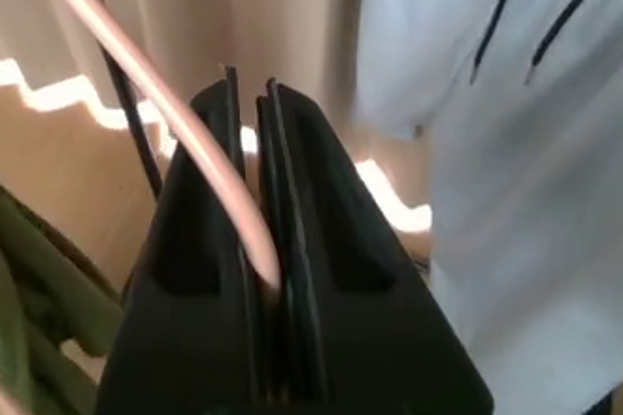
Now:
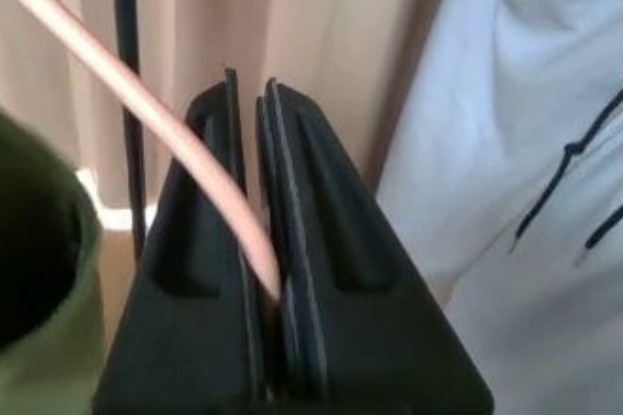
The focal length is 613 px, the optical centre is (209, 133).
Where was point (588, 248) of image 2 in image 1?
[534, 64]
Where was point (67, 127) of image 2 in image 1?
[54, 39]
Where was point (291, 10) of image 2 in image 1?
out of view
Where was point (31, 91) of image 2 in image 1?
[10, 10]
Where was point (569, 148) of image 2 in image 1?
out of view
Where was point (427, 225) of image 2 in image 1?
[402, 71]
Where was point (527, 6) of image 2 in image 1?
out of view
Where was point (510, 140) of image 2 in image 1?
out of view
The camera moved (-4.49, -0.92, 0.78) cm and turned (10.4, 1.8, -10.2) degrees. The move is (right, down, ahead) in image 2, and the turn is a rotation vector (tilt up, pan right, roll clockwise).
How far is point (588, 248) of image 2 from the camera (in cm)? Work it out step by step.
Match in image 1: (534, 64)
Lens distortion: small
Corrected for the turn = (534, 64) rotated by (-10.4, -1.8, 10.2) degrees = (508, 232)
Shift in x = 508 - 588 = -80 px
Pixels from centre = 508 - 209 = 299 px
Depth = (focal length * move right - pixels from centre * move ahead) / shift = (613 * (-4.49) - 299 * 0.78) / (-80) = (-2752.37 - 233.22) / (-80) = -2985.59 / (-80) = 37.3 cm
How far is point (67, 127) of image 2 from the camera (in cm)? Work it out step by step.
Match in image 1: (54, 39)
Lens distortion: small
Corrected for the turn = (54, 39) rotated by (-10.4, -1.8, 10.2) degrees = (45, 123)
Shift in x = 45 - 67 = -22 px
Pixels from centre = 45 - 209 = -164 px
Depth = (focal length * move right - pixels from centre * move ahead) / shift = (613 * (-4.49) - (-164) * 0.78) / (-22) = (-2752.37 - (-127.92)) / (-22) = -2624.45 / (-22) = 119.3 cm
